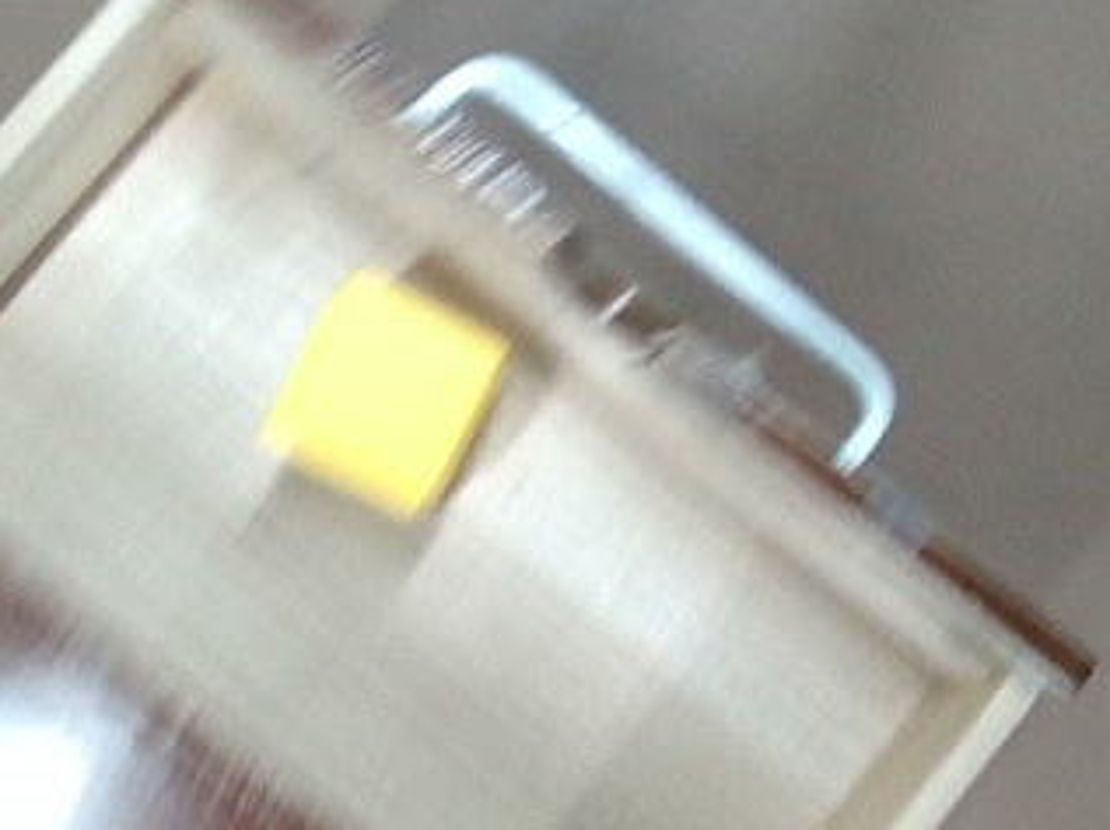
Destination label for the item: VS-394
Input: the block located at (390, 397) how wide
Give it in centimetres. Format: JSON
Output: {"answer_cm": 5.9}
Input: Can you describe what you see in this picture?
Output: I see a blurry, tilted view of an open, pale wooden drawer with a light metal handle and a yellow block lying inside it.
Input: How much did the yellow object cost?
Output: I can't tell from the photo.
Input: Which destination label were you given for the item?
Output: The destination label is VS-394.
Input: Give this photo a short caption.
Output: A yellow block in an open drawer.
